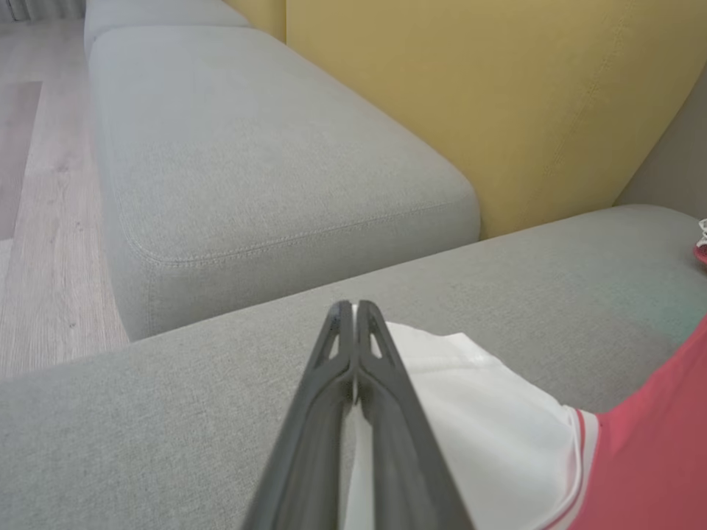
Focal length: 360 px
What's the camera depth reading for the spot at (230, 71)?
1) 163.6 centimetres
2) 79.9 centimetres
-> 2)
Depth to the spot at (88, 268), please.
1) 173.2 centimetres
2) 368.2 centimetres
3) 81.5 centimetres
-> 3)
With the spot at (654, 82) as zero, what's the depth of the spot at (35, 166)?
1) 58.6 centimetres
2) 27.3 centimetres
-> 1)
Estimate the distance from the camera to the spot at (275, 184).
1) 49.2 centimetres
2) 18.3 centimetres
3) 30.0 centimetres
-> 1)
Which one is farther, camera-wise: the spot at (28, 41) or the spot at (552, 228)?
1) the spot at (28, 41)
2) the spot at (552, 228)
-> 1)
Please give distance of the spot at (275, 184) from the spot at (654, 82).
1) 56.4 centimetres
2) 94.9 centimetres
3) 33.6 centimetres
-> 1)
